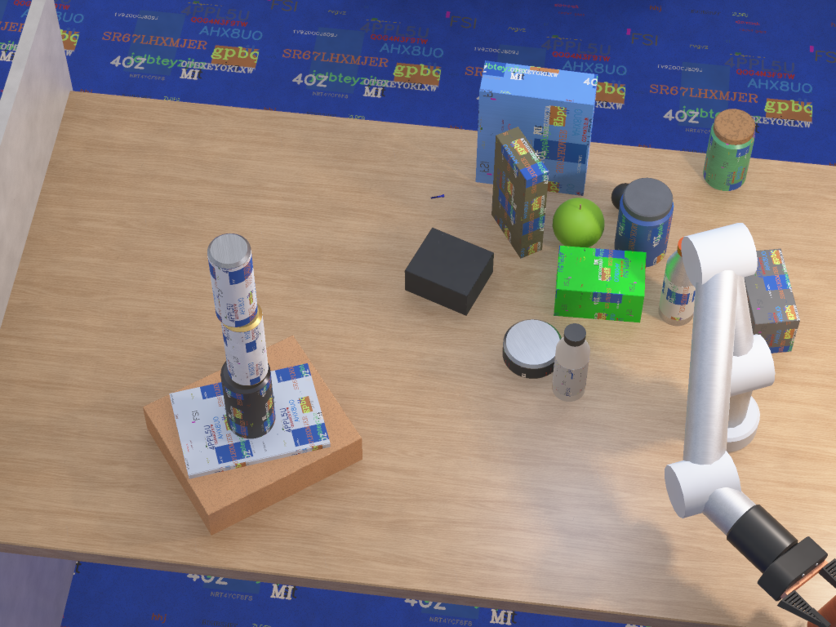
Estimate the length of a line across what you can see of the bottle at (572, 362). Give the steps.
Real size: about 4.7 cm
Endpoints: (554, 360), (588, 364)
Size in the image = sqrt((588 - 554)^2 + (364 - 360)^2) = 34 px
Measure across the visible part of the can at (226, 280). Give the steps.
Real size: about 5.3 cm
Endpoints: (211, 282), (254, 277)
Size in the image = sqrt((254 - 211)^2 + (282 - 277)^2) = 43 px
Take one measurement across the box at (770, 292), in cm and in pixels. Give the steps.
Real size: about 14.8 cm
Endpoints: (764, 250), (780, 352)
Size in the image = sqrt((780 - 764)^2 + (352 - 250)^2) = 103 px
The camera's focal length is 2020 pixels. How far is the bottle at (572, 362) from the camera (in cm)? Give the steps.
Depth = focal length * real size / size in the image = 2020 * 4.7 / 34 = 279.2 cm
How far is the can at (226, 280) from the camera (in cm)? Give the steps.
Depth = focal length * real size / size in the image = 2020 * 5.3 / 43 = 249.0 cm
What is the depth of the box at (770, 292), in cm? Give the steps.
Depth = focal length * real size / size in the image = 2020 * 14.8 / 103 = 290.3 cm
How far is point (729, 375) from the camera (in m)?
2.635
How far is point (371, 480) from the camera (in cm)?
278.1
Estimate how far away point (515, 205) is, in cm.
292.3
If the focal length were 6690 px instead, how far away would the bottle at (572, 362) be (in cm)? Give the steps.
Depth = focal length * real size / size in the image = 6690 * 4.7 / 34 = 924.8 cm
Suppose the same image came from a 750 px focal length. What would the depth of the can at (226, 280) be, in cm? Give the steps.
Depth = focal length * real size / size in the image = 750 * 5.3 / 43 = 92.4 cm
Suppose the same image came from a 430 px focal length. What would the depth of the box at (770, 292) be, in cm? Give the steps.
Depth = focal length * real size / size in the image = 430 * 14.8 / 103 = 61.8 cm
